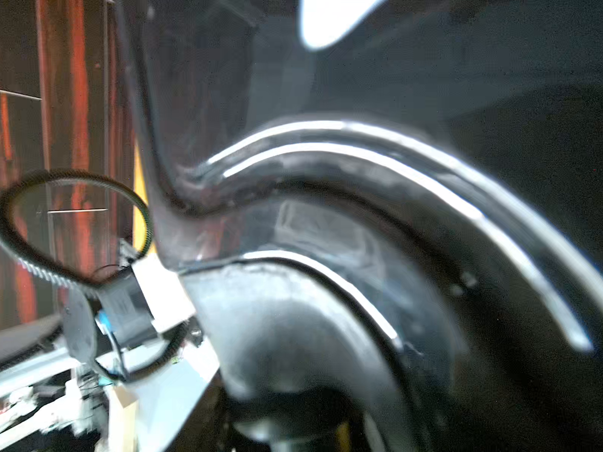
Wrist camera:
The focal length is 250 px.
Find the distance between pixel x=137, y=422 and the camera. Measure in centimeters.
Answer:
6.6 centimeters
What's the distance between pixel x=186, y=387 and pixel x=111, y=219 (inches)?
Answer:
17.9 inches
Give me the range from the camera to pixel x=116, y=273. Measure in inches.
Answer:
5.8 inches
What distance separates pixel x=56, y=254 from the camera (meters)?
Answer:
0.572 meters
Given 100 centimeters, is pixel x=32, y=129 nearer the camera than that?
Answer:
Yes
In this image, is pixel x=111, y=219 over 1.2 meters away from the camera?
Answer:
No
